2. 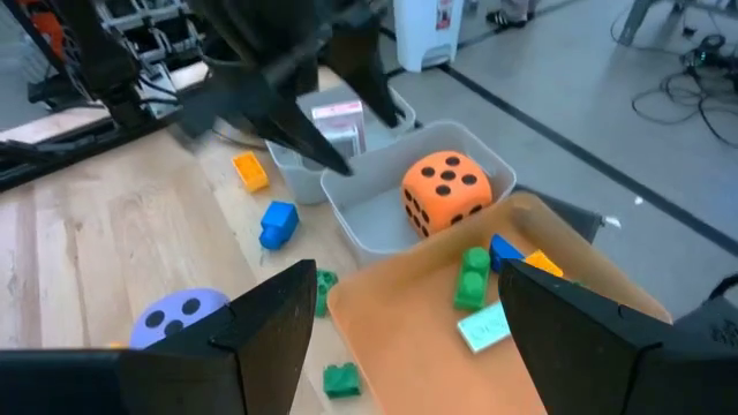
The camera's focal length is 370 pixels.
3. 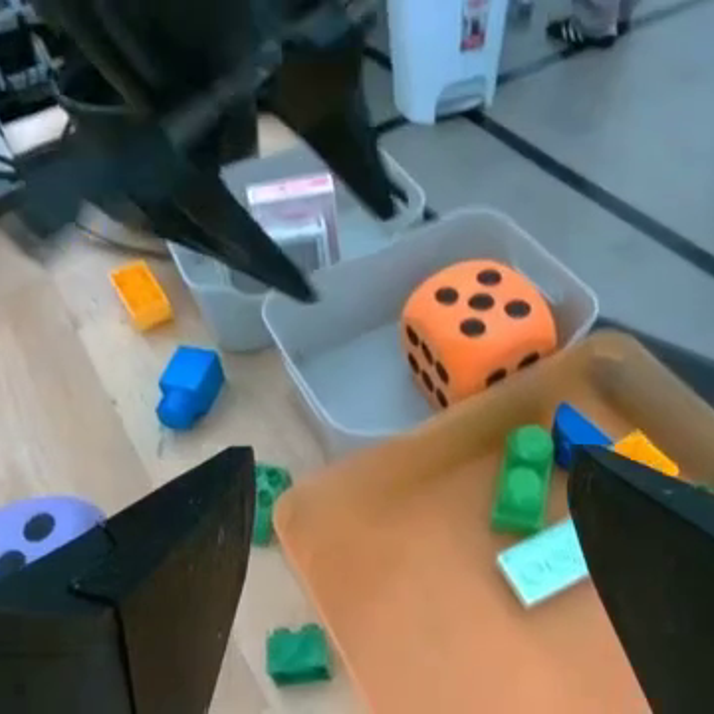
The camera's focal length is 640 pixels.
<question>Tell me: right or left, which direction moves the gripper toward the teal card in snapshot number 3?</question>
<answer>right</answer>
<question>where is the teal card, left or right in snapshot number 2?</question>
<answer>right</answer>
